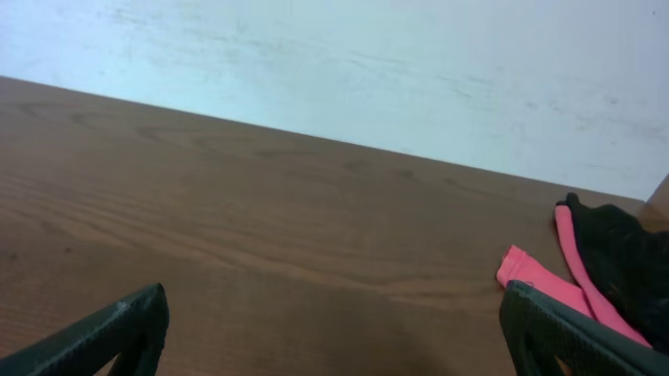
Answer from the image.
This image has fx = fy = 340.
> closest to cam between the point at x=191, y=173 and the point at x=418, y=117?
point at x=191, y=173
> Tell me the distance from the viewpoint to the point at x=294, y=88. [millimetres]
574
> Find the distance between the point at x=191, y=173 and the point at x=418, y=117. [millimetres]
372
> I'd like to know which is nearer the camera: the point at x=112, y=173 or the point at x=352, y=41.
point at x=112, y=173
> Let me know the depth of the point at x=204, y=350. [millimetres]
248
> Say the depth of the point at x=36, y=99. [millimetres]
560
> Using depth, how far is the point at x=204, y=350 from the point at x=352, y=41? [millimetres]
464
